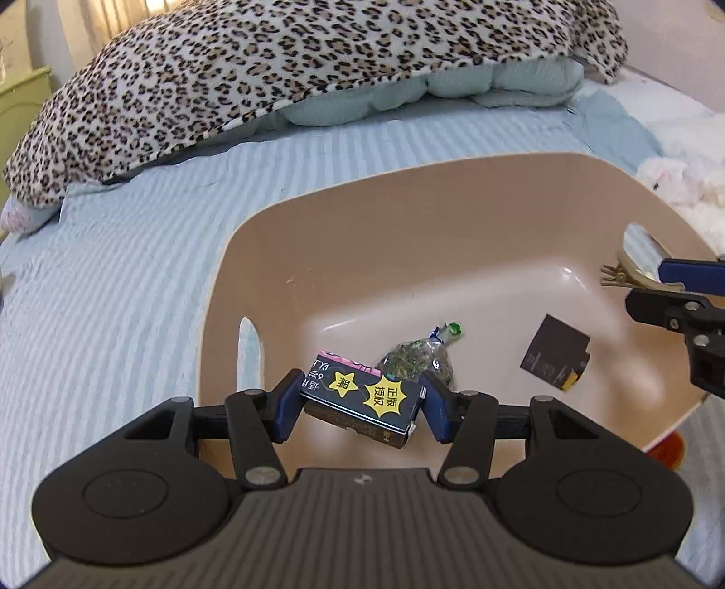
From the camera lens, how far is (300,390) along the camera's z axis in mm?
132

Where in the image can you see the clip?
(623, 272)

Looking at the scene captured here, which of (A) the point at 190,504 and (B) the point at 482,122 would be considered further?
(B) the point at 482,122

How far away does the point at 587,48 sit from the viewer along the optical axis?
48.5 cm

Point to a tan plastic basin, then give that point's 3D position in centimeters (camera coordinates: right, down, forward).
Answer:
(363, 236), at (-0.1, -4.1, 23.6)

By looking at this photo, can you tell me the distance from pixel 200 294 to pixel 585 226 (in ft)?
1.198

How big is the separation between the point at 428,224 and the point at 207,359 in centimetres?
17.4

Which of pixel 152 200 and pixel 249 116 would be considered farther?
pixel 249 116

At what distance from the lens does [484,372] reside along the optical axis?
0.754 ft

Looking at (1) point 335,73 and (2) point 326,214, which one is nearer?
(2) point 326,214

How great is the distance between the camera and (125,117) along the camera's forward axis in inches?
18.98

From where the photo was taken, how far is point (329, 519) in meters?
0.048

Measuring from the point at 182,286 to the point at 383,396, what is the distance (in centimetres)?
28.1

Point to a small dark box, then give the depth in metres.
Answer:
(555, 358), 0.198 metres

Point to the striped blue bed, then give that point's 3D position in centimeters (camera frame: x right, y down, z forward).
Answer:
[113,295], at (-30.2, 0.0, 32.8)

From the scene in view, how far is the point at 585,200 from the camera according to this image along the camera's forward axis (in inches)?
8.98

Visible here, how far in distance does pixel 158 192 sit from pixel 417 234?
0.499m

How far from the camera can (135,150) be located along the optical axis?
1.729 feet

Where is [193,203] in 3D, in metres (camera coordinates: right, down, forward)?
(-0.256, -0.138, 0.450)

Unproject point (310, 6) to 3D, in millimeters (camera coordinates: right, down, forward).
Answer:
(-90, -489, 412)

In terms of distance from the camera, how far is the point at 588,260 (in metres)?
0.253
